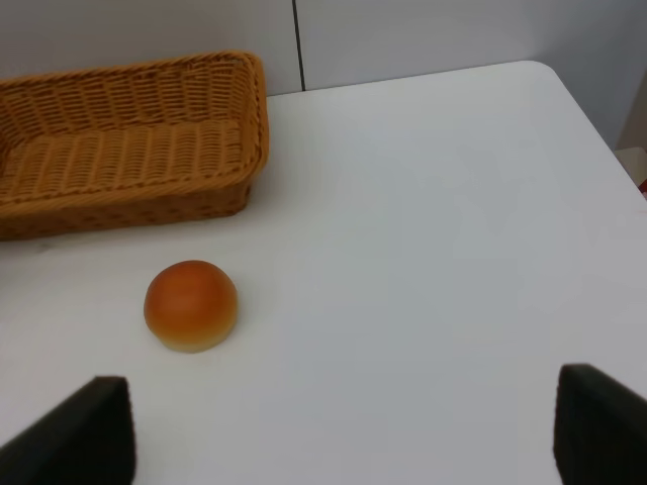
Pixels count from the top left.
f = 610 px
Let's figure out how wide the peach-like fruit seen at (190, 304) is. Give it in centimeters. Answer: 6.6 cm.
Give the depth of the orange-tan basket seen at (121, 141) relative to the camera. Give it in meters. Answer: 0.614 m.
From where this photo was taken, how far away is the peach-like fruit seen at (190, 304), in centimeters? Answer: 42.2 cm.
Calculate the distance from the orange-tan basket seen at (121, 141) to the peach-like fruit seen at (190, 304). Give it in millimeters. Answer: 265 mm.
